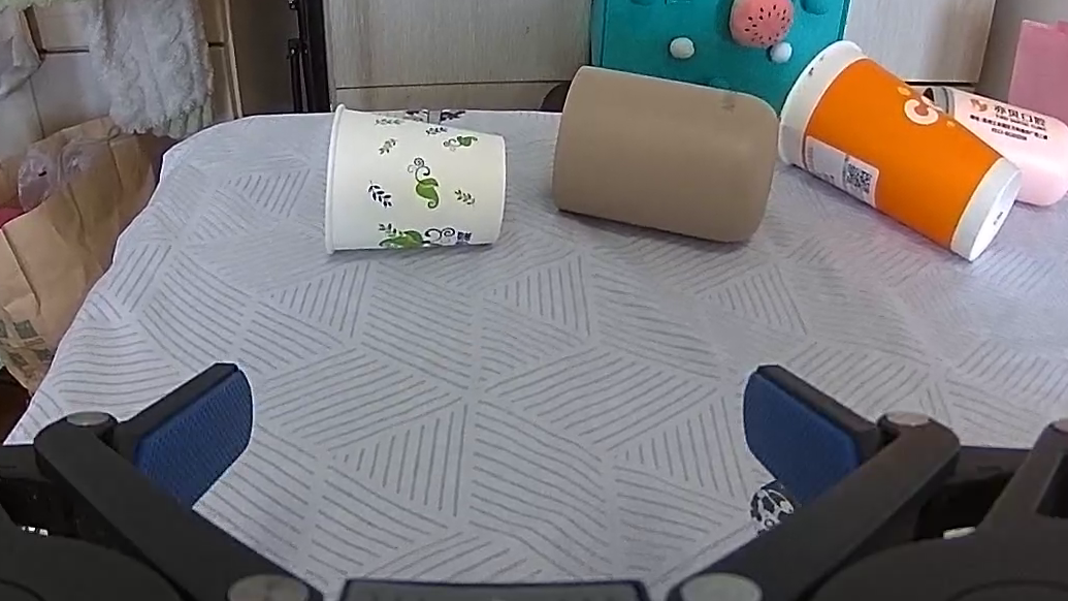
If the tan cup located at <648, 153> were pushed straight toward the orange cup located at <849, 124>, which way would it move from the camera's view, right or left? right
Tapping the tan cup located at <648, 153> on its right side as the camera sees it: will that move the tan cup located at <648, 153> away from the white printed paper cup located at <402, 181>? no
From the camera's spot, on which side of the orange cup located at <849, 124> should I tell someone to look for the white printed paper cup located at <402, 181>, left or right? left
